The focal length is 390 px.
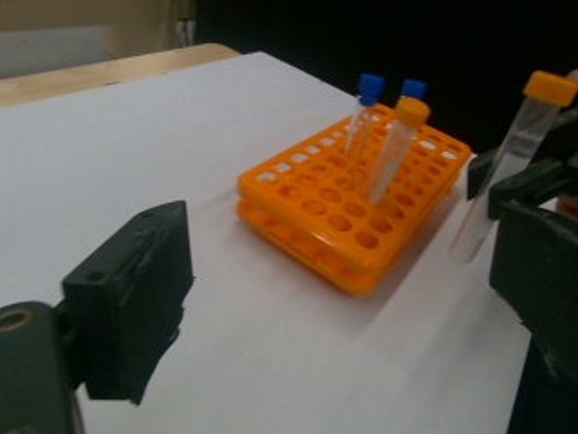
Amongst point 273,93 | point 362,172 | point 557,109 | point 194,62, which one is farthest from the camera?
point 194,62

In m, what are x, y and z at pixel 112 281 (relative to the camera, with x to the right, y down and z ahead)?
(-0.030, 0.011, 0.067)

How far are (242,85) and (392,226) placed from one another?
338 mm

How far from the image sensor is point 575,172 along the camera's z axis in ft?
0.64

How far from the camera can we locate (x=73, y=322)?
69mm

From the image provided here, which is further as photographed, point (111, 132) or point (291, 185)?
point (111, 132)

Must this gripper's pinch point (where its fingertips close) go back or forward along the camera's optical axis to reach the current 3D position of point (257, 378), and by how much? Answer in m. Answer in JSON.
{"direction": "forward", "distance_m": 0.120}

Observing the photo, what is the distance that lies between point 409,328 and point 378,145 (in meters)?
0.18

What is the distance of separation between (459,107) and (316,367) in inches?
39.99

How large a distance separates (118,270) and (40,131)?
1.234ft

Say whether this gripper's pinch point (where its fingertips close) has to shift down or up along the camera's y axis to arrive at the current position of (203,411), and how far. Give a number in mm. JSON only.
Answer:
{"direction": "down", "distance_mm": 103}

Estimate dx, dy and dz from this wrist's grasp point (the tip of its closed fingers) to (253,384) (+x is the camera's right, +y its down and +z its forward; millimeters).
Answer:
(-34, 95, 117)

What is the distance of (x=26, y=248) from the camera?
0.884ft

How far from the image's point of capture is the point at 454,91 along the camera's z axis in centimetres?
105.7

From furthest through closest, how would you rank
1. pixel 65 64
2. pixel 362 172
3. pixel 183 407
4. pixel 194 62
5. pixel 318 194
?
pixel 65 64, pixel 194 62, pixel 362 172, pixel 318 194, pixel 183 407

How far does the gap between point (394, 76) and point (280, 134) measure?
0.84 meters

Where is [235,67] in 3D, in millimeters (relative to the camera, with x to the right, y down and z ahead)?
(-77, -217, 572)

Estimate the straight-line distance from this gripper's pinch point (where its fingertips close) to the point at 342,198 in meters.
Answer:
0.19

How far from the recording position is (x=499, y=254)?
0.09 meters

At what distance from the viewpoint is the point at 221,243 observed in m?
0.31

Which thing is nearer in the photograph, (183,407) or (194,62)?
(183,407)

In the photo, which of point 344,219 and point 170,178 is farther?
point 170,178

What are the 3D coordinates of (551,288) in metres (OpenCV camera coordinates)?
(0.053, 0.014, 0.077)

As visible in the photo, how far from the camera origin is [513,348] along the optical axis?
281 mm

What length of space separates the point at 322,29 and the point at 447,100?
477 mm

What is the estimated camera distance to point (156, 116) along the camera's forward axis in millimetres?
432

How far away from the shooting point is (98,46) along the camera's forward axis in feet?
7.21
